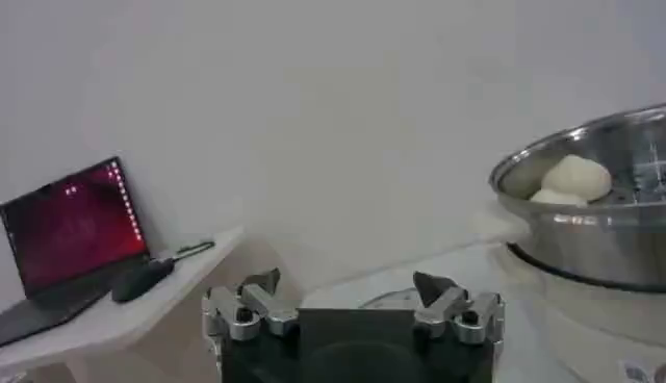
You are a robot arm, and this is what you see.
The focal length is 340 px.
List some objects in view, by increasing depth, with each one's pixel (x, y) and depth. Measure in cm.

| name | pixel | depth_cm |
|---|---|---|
| metal steamer pot | [618, 240] | 25.0 |
| white steamed bun | [587, 179] | 40.8 |
| white steamed bun | [547, 196] | 42.7 |
| black computer mouse | [132, 284] | 55.7 |
| black laptop | [70, 237] | 82.7 |

